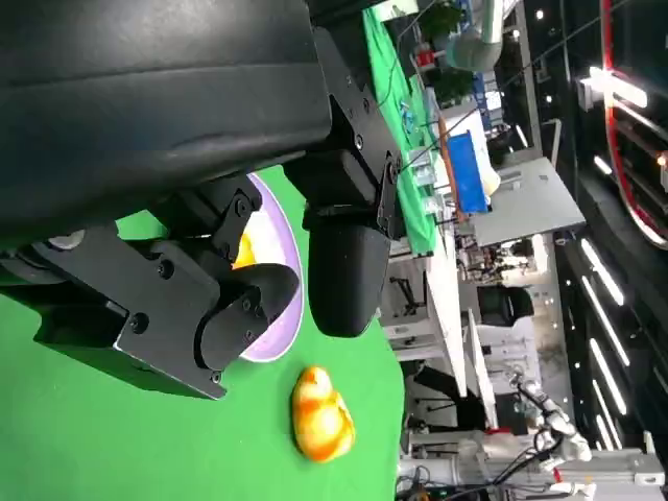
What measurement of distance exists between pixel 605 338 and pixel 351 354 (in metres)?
4.745

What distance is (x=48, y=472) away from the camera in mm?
210

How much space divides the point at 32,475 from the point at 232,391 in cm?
16.6

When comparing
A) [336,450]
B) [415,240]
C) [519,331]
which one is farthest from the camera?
[519,331]

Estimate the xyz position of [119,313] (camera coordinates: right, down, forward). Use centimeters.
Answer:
(-4.4, 1.3, 8.3)

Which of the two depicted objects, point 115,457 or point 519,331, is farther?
point 519,331

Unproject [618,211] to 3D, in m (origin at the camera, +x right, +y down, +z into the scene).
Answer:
(3.271, -0.479, 4.776)

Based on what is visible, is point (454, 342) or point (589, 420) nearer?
point (454, 342)

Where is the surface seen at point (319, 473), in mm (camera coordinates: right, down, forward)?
(-22, 252, 463)

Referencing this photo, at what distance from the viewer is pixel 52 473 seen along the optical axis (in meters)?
0.212

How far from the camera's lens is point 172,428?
0.947ft

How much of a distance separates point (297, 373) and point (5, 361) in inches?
12.03

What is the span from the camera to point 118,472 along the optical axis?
244mm

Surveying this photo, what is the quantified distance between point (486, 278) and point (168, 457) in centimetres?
439.4

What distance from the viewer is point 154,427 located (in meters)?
0.276

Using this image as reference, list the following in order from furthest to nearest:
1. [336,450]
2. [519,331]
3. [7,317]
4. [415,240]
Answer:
1. [519,331]
2. [415,240]
3. [336,450]
4. [7,317]

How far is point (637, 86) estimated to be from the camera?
421.5cm

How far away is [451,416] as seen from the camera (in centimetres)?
307.8

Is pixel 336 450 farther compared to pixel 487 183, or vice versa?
pixel 487 183

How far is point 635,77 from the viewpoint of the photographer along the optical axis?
14.079ft

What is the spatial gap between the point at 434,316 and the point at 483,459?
1398 millimetres

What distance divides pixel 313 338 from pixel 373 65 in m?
0.671

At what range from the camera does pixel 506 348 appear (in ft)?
12.874
